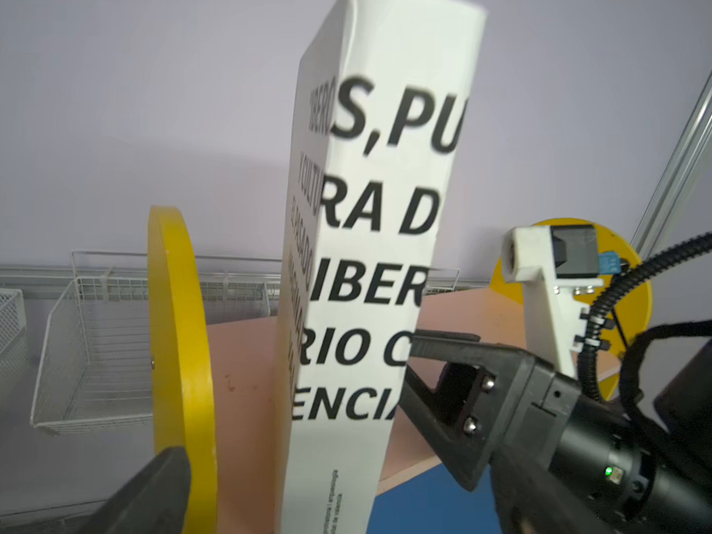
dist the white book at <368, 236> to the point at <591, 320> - 17 cm.
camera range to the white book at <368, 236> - 11 cm.
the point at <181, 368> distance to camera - 13 cm.
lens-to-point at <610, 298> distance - 21 cm.
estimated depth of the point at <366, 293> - 11 cm.
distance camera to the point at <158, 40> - 37 cm.
